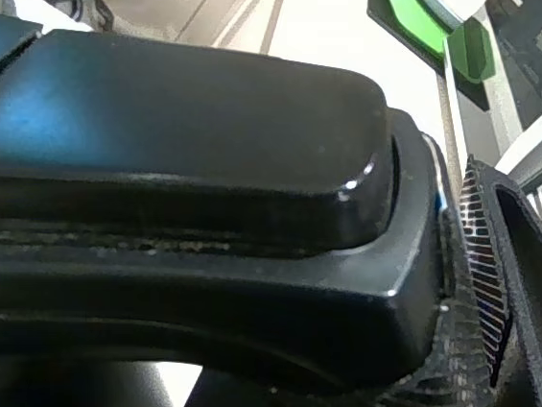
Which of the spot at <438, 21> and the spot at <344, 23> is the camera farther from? The spot at <438, 21>.
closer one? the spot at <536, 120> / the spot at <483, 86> The spot at <536, 120>.
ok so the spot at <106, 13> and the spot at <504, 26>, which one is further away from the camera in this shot The spot at <106, 13>.
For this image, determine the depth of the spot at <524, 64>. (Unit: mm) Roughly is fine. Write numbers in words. Six hundred eighty-nine millimetres.
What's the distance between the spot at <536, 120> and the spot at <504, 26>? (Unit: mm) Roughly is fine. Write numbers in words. Two hundred seventy-five millimetres.
